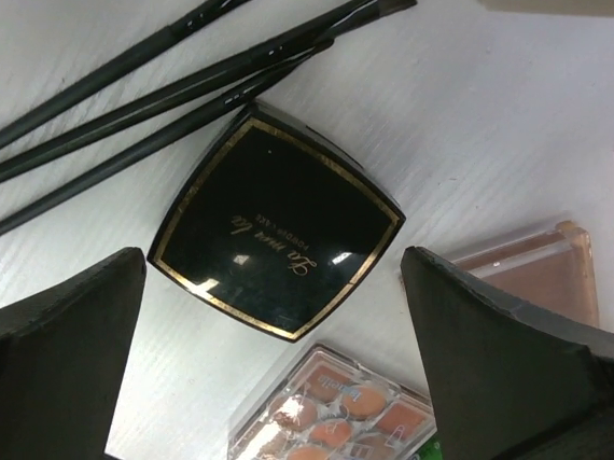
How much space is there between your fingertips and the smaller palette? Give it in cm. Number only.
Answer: 9.0
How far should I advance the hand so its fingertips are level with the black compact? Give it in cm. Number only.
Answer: 0.7
